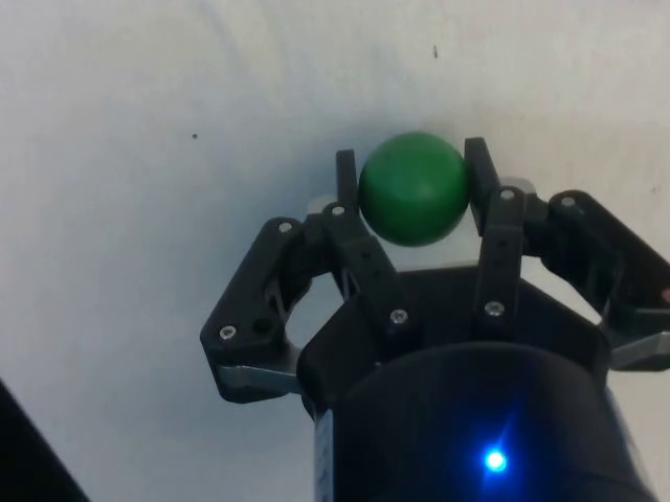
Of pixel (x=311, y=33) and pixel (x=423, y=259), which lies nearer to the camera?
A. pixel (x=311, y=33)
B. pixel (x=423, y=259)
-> A.
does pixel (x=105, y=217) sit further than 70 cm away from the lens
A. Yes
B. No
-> B.
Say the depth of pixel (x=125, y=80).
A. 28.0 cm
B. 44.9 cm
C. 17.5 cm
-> A.
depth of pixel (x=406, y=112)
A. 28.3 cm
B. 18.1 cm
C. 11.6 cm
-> A.
